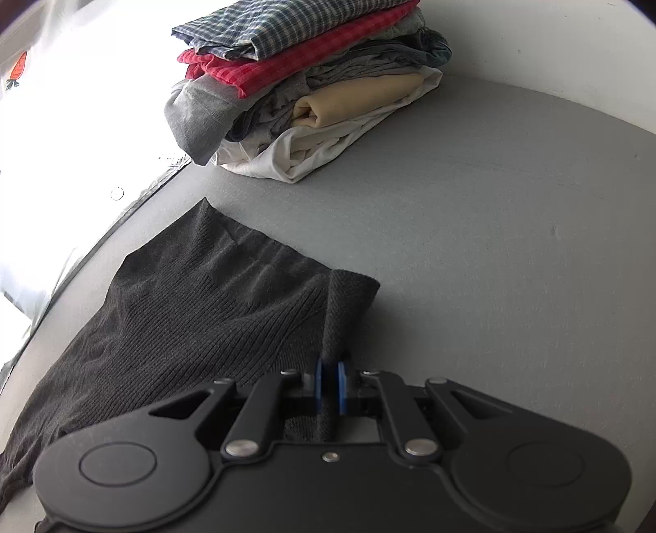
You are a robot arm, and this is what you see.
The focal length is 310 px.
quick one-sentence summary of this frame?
A black two-finger gripper holds the edge of a dark ribbed garment on a grey surface, with a stack of folded cloths behind it.

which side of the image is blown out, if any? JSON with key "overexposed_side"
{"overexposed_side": "left"}

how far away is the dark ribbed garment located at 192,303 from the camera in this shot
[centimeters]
23.0 centimeters.

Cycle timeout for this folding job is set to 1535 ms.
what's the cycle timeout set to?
The cycle timeout is 1535 ms.

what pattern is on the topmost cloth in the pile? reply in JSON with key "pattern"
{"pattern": "checked"}

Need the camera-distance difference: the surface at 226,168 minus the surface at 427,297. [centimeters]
22.3 centimeters.

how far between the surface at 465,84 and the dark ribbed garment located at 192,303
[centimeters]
45.2 centimeters.

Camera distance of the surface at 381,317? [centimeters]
17.6 centimeters.

